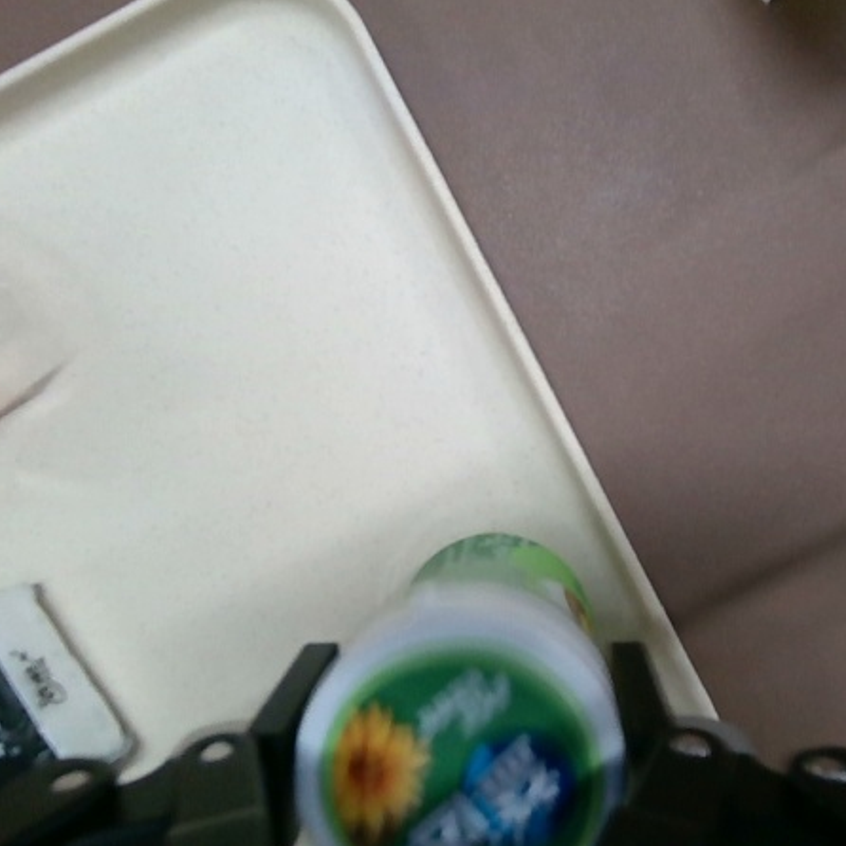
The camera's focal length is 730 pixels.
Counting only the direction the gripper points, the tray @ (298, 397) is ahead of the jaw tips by 0.052 m.
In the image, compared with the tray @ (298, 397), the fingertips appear lower.
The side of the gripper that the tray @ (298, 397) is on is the left.
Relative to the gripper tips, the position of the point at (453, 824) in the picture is lower.
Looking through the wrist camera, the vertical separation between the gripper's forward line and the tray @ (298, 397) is 0.053 m up.
